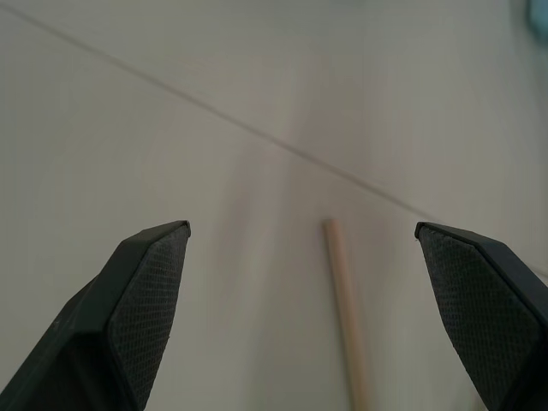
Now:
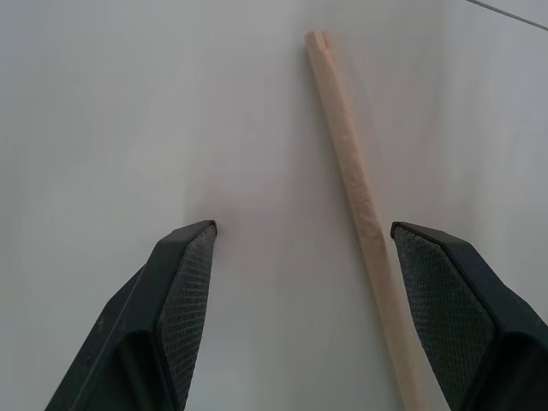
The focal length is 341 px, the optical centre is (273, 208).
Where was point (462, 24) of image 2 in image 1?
[397, 223]
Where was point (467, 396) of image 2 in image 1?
on the gripper
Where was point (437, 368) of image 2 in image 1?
on the gripper
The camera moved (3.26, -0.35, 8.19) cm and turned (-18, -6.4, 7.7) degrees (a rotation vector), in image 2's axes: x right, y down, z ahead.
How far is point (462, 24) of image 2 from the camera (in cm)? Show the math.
Same point in image 1: (397, 223)
Lens distortion: small
Without the rotation = (397, 223) rotated by (18, 6.4, -7.7) degrees = (443, 90)
Disparity in y = 90 − 24 = 66 px
Pixels from centre = 90 − 208 = -118 px
Depth = (focal length × move down − pixels from centre × move ahead) / disparity = (341 × (-0.35) − (-118) × 8.19) / 66 = (-119.35 − (-966.42)) / 66 = 847.07 / 66 = 12.8 cm
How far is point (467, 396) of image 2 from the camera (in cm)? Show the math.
Same point in image 1: it moves with the camera, so can't triangulate
Depth by eye ≈ 6.2 cm
